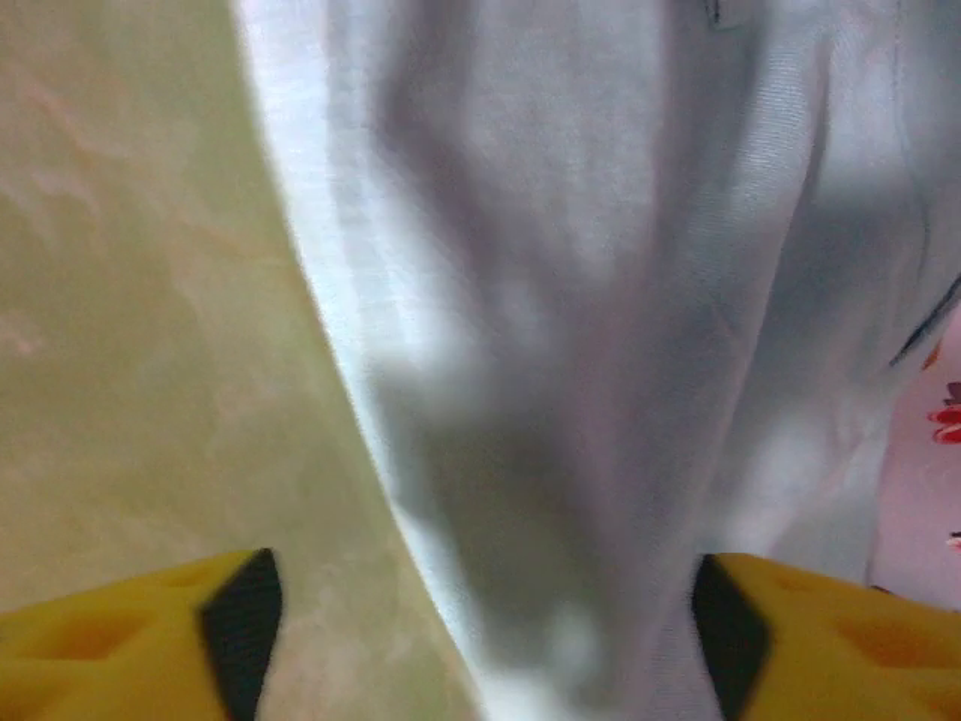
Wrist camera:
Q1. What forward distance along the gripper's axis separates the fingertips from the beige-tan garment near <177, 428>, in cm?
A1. 1.5

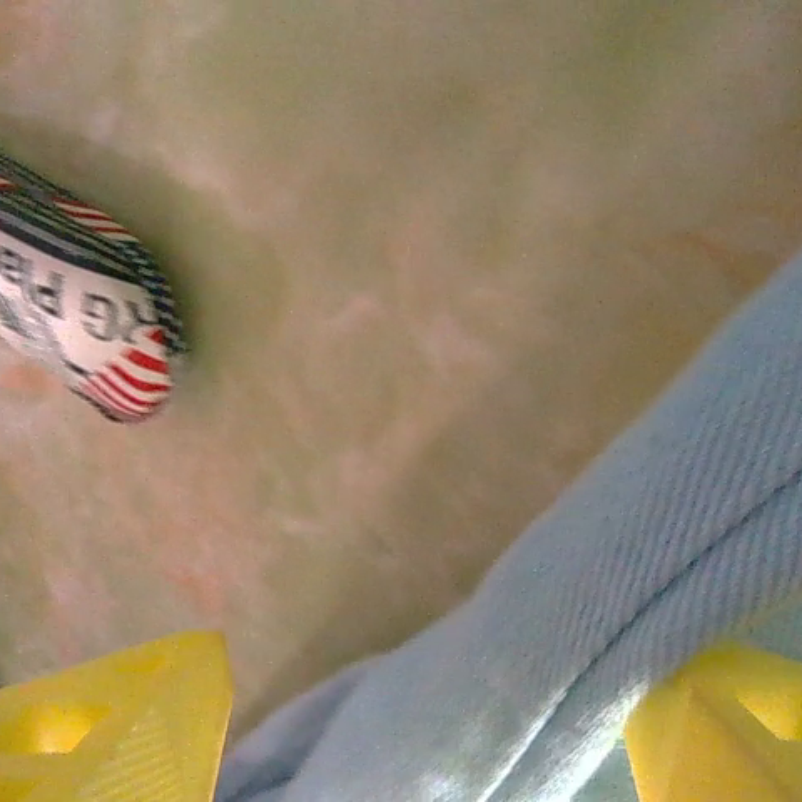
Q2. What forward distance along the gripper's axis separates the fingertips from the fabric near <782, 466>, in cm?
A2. 0.7

